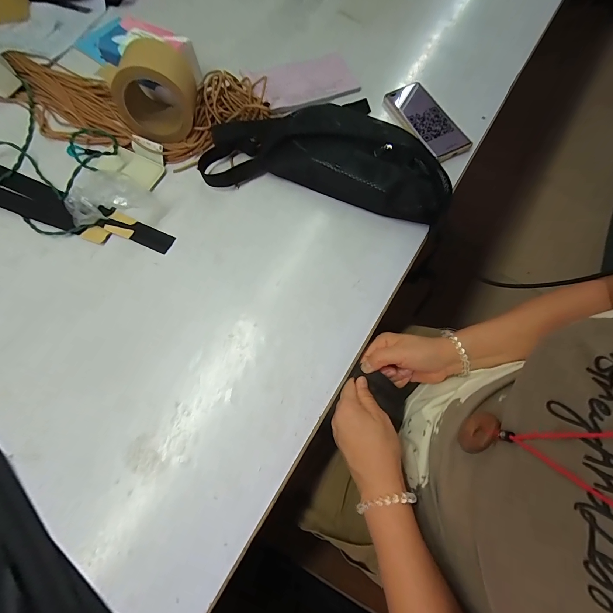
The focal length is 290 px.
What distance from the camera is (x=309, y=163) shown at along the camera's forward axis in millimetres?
417

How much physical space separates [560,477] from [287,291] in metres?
0.317

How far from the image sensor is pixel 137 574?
29.5 centimetres

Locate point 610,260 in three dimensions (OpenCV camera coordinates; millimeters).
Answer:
(1449, -219, 1371)

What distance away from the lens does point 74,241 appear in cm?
41.3

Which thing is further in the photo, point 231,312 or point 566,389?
point 231,312

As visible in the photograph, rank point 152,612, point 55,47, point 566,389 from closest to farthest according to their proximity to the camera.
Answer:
point 566,389
point 152,612
point 55,47

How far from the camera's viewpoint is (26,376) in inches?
14.05

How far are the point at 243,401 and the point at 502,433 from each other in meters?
0.262

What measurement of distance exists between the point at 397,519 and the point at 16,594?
378 millimetres

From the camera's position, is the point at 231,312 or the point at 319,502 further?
the point at 319,502

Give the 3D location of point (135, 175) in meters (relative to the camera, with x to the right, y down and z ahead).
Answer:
(-0.266, -0.203, 0.448)

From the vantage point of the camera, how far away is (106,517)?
308 mm

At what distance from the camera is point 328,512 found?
41.8cm

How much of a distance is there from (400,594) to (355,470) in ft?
0.330

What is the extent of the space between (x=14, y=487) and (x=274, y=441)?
28.4 cm

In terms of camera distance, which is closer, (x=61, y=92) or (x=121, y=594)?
(x=121, y=594)

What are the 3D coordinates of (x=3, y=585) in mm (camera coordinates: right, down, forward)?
(-297, 273, 282)

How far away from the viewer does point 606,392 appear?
180 mm

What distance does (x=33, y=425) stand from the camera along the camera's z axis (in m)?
0.333

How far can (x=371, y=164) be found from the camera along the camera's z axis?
407mm

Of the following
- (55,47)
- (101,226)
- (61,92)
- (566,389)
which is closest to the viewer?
(566,389)

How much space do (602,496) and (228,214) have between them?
46.3 cm
